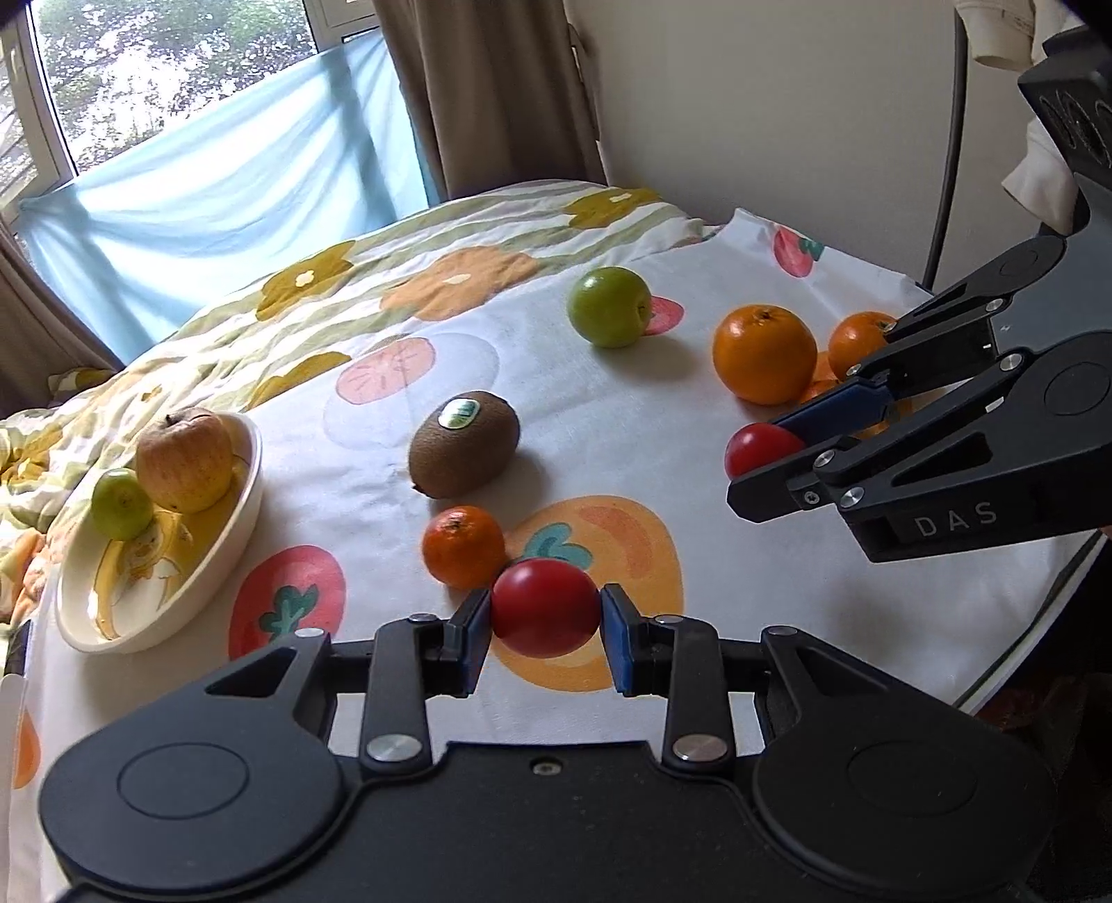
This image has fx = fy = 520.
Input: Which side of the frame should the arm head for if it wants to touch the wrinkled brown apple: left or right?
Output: left
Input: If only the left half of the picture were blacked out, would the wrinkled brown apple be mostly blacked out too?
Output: yes
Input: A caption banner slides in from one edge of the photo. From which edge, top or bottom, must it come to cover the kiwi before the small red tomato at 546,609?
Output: top
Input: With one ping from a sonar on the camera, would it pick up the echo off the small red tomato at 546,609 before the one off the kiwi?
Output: yes
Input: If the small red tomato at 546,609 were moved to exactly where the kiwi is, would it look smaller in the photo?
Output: yes
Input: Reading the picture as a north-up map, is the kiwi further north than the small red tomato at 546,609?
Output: yes
